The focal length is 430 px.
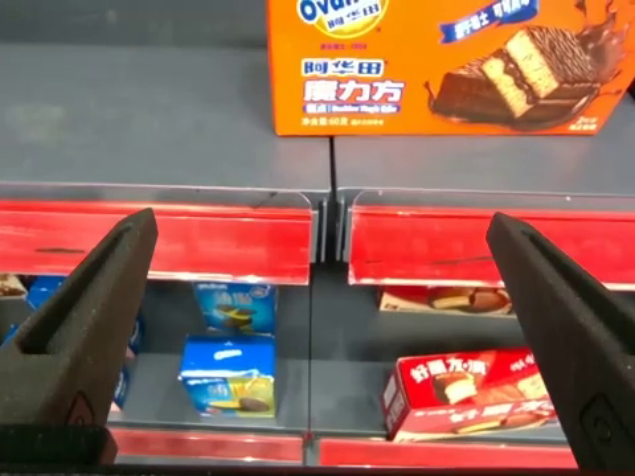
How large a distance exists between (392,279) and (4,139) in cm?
22.2

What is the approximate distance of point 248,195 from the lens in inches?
8.08

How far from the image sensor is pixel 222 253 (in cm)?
21.5

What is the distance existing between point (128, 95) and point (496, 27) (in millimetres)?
203

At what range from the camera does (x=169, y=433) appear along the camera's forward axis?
0.493m

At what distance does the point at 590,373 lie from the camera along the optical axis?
0.272ft

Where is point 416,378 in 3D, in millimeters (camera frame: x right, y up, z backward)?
(98, -142, -441)

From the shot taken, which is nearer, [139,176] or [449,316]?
[139,176]

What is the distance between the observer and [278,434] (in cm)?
49.7

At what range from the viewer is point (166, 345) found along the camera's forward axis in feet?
1.798

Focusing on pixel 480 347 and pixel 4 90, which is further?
pixel 480 347

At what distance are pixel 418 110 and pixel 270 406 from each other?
1.238 feet

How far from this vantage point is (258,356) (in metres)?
0.432

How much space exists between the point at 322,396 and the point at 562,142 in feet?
1.294

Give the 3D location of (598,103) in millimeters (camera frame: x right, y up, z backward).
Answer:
(138, 66, -219)

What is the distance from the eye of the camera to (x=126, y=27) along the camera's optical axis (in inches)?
12.24

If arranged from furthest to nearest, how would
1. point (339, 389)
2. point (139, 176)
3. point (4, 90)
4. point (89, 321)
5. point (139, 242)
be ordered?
point (339, 389), point (4, 90), point (139, 176), point (139, 242), point (89, 321)

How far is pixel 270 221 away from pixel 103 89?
14.8 centimetres

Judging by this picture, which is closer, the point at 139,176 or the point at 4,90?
the point at 139,176

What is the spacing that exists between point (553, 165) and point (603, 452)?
0.563ft

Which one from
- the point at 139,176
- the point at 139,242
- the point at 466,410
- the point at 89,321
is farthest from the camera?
the point at 466,410

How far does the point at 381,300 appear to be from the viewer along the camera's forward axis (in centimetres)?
57.3

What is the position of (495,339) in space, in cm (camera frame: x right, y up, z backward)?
(22.6, -12.9, -56.3)
